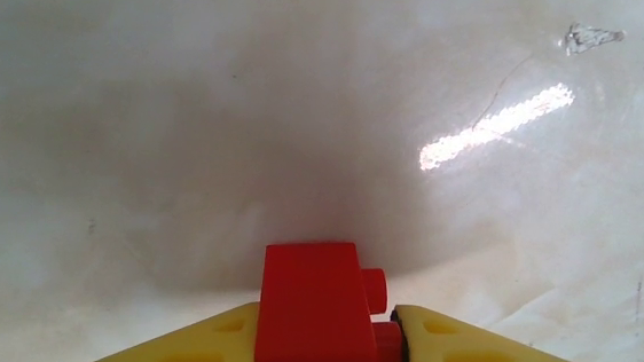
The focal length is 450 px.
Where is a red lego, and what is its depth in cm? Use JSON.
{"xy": [321, 354], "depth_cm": 7.0}
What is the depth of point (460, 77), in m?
0.089
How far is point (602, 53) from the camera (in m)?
0.090
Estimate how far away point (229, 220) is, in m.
0.095
